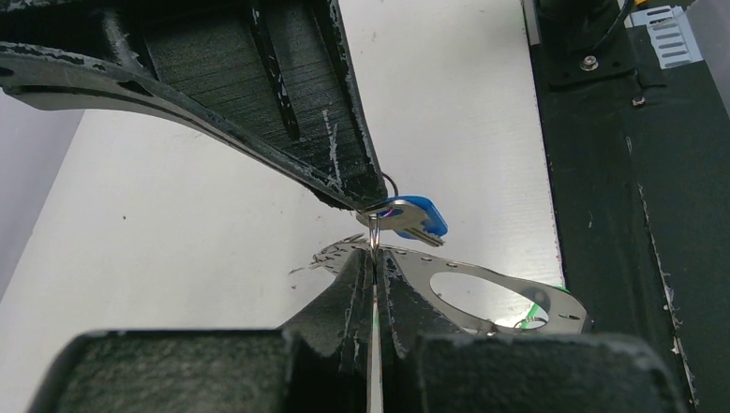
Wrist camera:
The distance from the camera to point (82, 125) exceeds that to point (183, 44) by 22 inches.
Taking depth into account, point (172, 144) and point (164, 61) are 19 inches apart.
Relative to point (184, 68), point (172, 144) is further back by 17 inches.
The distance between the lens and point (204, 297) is 17 inches.
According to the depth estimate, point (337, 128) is 5 inches from the camera.
